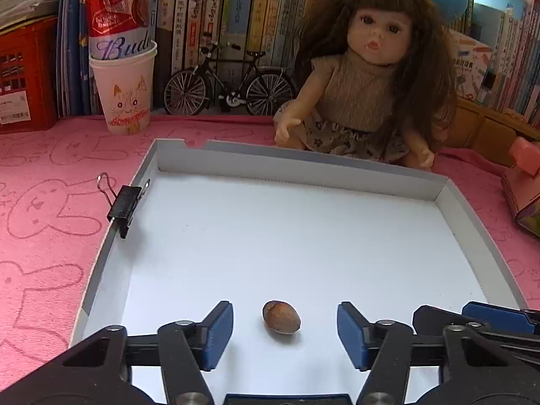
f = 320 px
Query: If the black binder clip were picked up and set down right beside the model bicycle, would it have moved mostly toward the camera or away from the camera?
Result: away from the camera
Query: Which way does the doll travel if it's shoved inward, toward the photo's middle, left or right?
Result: left
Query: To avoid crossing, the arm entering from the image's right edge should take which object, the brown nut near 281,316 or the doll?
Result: the doll
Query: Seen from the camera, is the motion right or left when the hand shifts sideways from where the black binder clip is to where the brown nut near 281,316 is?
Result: right
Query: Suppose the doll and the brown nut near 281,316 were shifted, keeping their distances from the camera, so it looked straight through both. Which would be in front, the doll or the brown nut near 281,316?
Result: the brown nut
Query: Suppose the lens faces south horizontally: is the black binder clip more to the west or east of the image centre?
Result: east
